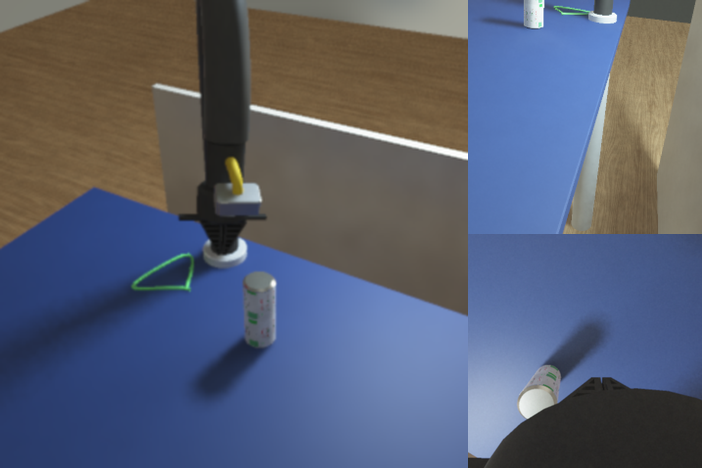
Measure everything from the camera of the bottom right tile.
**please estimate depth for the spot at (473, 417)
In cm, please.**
34.1 centimetres.

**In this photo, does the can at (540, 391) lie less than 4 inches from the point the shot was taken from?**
Nope.

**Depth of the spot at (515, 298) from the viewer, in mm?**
319 millimetres.

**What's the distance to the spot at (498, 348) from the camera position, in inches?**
12.9 inches.

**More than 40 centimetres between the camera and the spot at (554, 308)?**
Nope.

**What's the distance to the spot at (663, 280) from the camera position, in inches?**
13.7 inches.

